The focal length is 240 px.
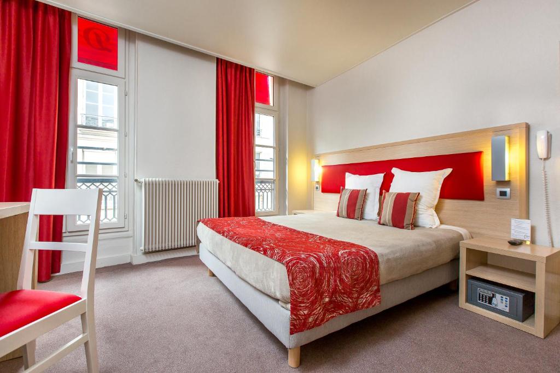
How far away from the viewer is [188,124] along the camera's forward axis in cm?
353

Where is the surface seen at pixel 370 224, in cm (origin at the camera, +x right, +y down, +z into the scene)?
(98, 41, 266)

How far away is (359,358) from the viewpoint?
4.51 ft

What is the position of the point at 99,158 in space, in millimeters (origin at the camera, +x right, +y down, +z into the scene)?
(-2237, -353, 3035)

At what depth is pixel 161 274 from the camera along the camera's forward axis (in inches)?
107

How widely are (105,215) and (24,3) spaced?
2.40 metres

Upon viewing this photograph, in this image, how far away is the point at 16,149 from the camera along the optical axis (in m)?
2.49

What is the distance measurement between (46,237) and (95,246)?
210cm

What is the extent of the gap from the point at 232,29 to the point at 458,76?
2.60 metres

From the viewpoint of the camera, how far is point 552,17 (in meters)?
2.02

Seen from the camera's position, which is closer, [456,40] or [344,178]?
[456,40]

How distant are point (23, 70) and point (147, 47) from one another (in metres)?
1.31

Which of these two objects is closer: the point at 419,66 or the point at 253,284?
the point at 253,284

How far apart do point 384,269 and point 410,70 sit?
105 inches

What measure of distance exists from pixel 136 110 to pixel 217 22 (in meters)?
1.49

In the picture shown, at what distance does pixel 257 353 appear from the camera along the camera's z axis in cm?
142

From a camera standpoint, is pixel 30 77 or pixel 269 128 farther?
pixel 269 128

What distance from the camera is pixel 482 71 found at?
2.42 meters

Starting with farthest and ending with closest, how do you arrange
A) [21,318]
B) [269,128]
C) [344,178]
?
[269,128] > [344,178] > [21,318]

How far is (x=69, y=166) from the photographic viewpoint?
2.81 metres

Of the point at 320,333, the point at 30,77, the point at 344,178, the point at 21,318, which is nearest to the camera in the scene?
the point at 21,318

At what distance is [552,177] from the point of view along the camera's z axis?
6.62 ft

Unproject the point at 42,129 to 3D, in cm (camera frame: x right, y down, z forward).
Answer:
(-251, -61, 259)
